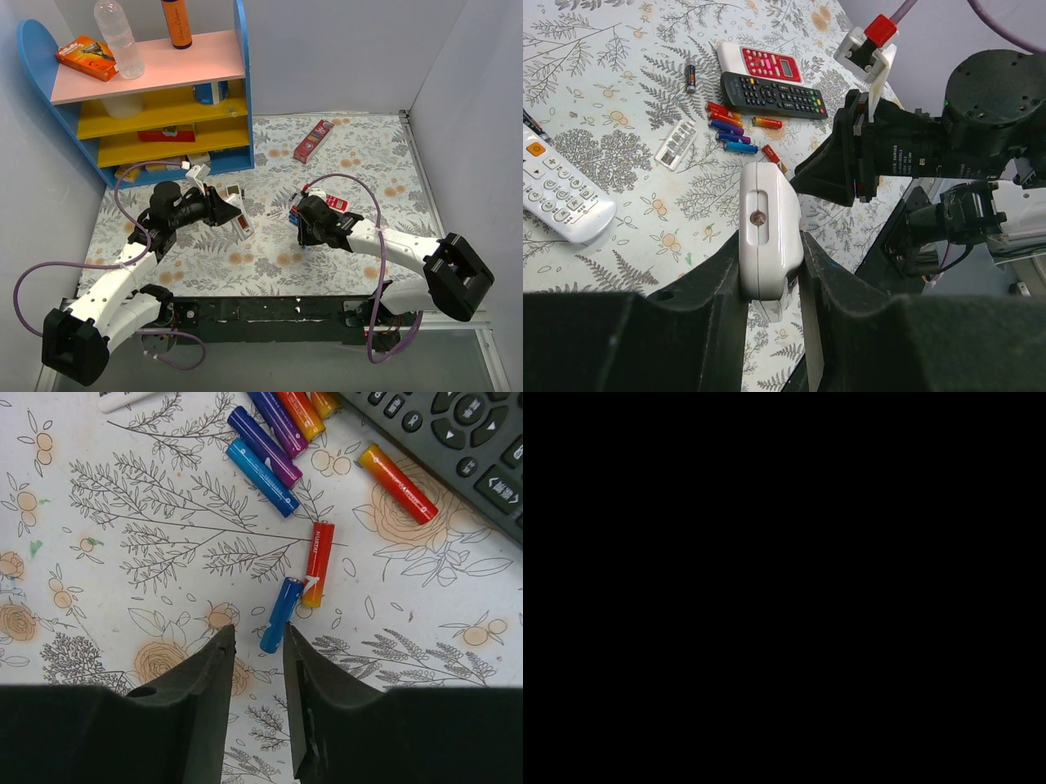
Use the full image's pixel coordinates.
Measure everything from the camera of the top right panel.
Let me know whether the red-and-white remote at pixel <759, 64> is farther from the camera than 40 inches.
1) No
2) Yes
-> 1)
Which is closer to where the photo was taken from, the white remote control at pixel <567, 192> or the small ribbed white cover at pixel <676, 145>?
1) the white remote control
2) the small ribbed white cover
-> 1)
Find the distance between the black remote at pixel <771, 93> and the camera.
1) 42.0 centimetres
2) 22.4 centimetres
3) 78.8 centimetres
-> 1)
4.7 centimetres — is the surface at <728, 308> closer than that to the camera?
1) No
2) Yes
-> 1)
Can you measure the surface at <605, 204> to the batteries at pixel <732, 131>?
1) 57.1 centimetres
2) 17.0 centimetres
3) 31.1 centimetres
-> 2)
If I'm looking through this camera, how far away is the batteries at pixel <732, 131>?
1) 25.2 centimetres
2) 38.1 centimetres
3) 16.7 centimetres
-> 2)
